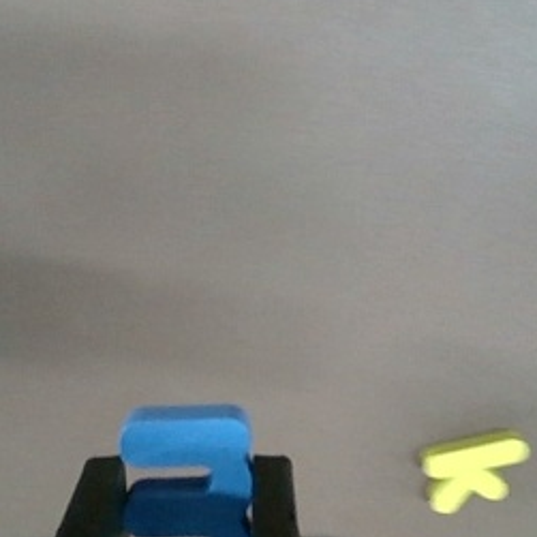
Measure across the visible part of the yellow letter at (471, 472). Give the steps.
Real size ≈ 3.6 cm
Endpoints: (425, 483), (526, 460)
Size in the image = √((526 − 425)² + (483 − 460)²) = 104 px
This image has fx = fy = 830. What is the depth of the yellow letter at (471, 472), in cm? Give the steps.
Distance from the camera = focal length × real size ÷ size in the image = 830 × 3.6 ÷ 104 = 28.7 cm
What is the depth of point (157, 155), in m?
0.267
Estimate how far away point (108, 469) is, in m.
0.151
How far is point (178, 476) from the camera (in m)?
0.148
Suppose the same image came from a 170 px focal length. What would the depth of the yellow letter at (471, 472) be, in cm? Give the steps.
Distance from the camera = focal length × real size ÷ size in the image = 170 × 3.6 ÷ 104 = 5.9 cm
